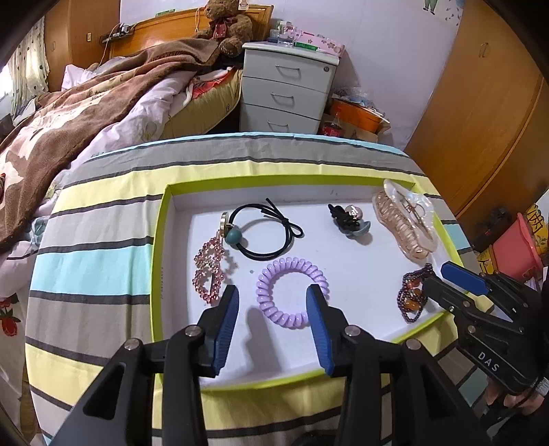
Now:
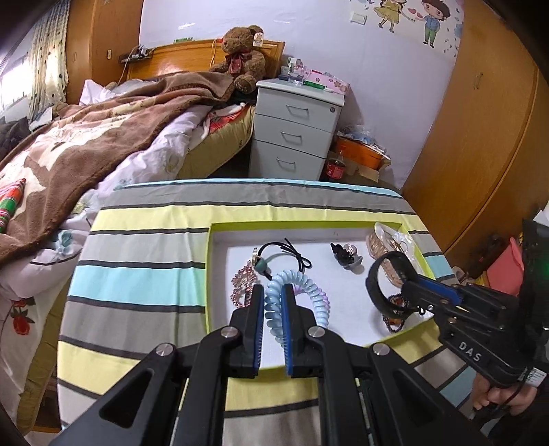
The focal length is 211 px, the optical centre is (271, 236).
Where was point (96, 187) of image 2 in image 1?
[68, 167]
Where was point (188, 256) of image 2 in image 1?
[145, 229]
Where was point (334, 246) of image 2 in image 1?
[332, 208]
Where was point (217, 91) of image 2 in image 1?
[200, 57]
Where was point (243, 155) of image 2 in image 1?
[231, 120]
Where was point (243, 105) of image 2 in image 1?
[229, 69]
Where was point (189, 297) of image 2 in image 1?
[143, 283]
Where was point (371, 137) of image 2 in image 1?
[369, 100]
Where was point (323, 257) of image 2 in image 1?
[318, 223]
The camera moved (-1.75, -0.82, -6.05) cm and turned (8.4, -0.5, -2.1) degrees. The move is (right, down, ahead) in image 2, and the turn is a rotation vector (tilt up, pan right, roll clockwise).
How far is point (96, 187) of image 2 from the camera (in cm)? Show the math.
Match in image 1: (68, 167)
Lens distortion: too large to triangulate
Depth: about 35.2 cm
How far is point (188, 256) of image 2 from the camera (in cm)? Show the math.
Match in image 1: (145, 229)
Lens distortion: too large to triangulate
Depth: about 22.4 cm
